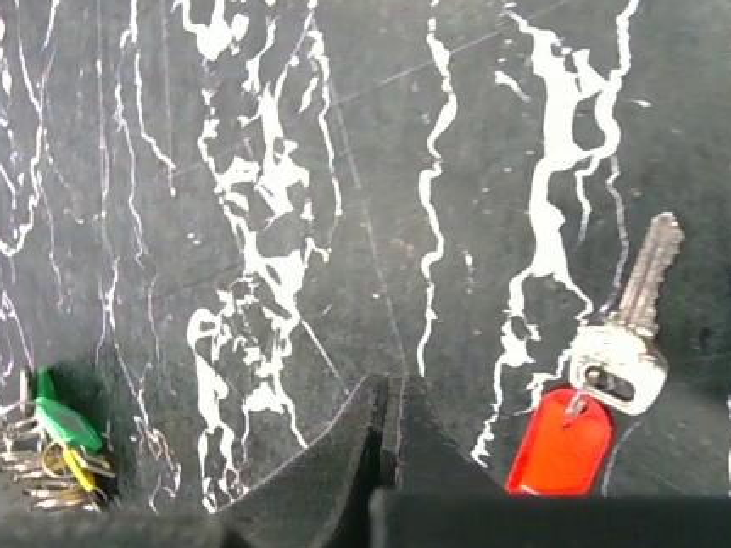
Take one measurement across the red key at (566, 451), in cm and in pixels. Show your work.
Real size ≈ 2.2 cm
Edges: (527, 433), (599, 467)
Size in pixels = √((599 - 527)² + (467 - 433)²) = 80 px
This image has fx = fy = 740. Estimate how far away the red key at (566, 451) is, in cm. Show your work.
Depth = focal length · real size / size in pixels = 740 · 2.2 / 80 = 20.4 cm
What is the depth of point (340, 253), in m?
0.24
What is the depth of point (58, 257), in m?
0.33
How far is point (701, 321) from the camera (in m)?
0.18
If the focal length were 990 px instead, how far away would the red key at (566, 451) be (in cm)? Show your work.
Depth = focal length · real size / size in pixels = 990 · 2.2 / 80 = 27.2 cm
